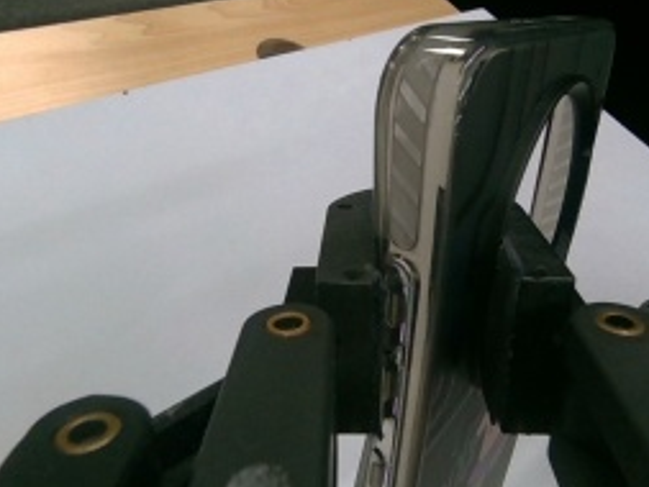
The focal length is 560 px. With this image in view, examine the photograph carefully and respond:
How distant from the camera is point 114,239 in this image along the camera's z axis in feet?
0.978

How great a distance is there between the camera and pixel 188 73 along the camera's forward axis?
0.423m

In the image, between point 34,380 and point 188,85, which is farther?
point 188,85

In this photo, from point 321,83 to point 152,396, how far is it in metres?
0.265

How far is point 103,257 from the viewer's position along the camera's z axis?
0.954 ft

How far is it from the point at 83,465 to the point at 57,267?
249mm

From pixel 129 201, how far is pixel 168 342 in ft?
0.290

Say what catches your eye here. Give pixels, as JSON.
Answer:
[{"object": "phone case", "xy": [486, 216]}]

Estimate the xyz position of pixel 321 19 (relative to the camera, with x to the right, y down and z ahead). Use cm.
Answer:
(-0.2, -21.0, 51.6)

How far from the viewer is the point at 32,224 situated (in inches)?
11.46

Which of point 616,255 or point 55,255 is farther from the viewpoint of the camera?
point 616,255

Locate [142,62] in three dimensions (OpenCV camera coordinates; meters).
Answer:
(-0.133, -0.134, 0.416)

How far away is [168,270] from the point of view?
296 millimetres

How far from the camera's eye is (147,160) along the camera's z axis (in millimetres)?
335

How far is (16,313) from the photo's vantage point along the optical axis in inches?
10.35

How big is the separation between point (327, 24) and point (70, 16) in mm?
1185

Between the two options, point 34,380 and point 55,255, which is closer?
point 34,380

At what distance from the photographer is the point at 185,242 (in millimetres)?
309
